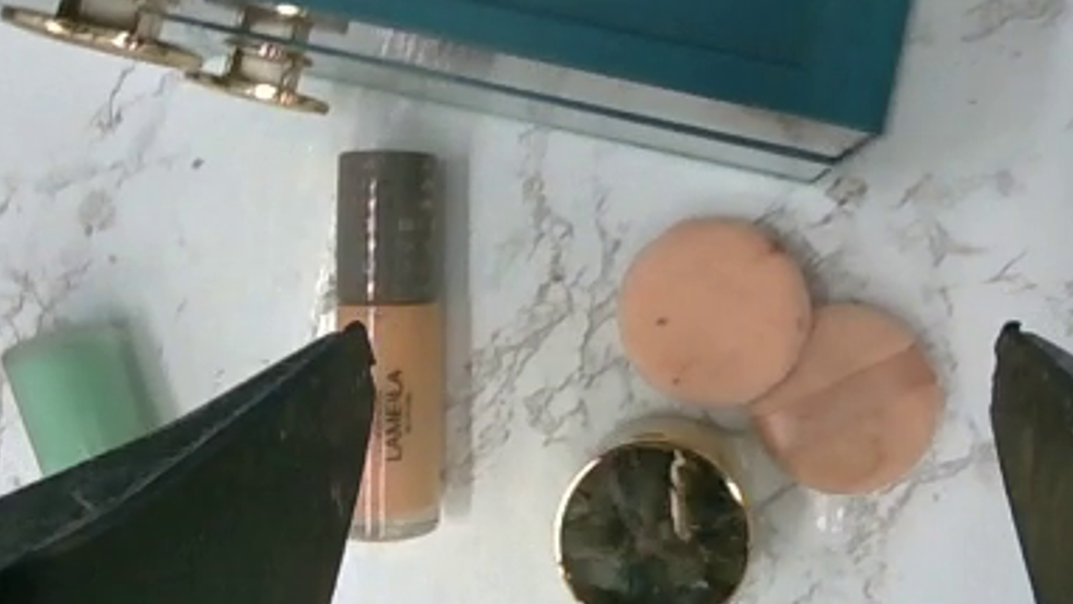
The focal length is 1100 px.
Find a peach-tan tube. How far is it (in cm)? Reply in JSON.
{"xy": [389, 217], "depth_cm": 33.2}
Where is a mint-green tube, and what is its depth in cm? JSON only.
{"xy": [74, 377], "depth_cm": 33.2}
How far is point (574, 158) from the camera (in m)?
0.356
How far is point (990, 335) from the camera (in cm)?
34.9
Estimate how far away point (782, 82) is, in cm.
19.3
